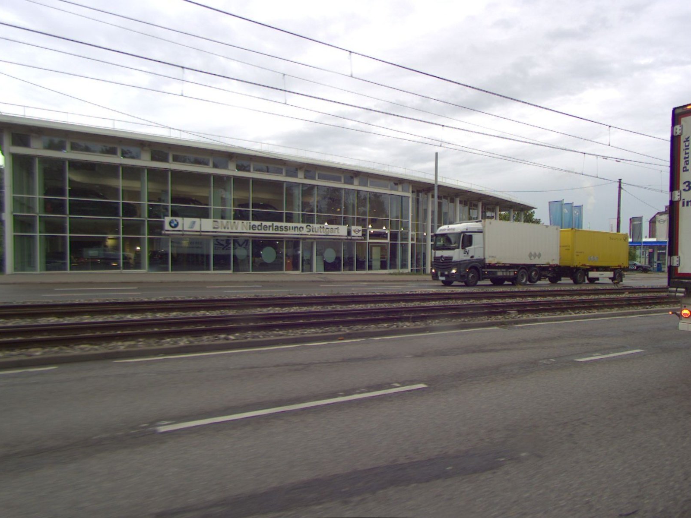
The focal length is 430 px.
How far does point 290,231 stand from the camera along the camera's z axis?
103 feet

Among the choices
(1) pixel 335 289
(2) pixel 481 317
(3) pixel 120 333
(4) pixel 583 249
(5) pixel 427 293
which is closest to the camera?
(3) pixel 120 333

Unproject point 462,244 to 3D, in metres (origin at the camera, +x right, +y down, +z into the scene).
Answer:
(7.07, -0.84, 25.41)

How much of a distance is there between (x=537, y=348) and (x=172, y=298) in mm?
10047

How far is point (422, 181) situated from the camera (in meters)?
41.5

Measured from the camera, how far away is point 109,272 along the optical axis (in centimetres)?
2353

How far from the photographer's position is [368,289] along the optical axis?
665 inches

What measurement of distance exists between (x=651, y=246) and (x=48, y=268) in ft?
90.6

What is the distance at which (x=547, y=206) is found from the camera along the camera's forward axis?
47.3 m

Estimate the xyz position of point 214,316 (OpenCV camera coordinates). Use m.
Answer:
(-2.83, 1.19, 9.40)

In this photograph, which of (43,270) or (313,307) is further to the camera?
(43,270)

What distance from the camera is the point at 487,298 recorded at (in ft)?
49.6

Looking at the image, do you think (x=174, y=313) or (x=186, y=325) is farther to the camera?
(x=174, y=313)

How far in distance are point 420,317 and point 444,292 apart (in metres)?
6.47

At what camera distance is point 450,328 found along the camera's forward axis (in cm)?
917

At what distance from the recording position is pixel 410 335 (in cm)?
857

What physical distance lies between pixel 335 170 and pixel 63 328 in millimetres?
27673

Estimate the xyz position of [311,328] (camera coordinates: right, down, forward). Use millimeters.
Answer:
(-665, 1302, 8362)

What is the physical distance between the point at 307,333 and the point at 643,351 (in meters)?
5.84

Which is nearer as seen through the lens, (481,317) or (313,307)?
(481,317)

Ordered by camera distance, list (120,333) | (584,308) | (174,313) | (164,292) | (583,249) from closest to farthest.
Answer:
(120,333), (174,313), (584,308), (164,292), (583,249)

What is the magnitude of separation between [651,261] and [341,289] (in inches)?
447

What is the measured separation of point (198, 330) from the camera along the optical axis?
815 centimetres
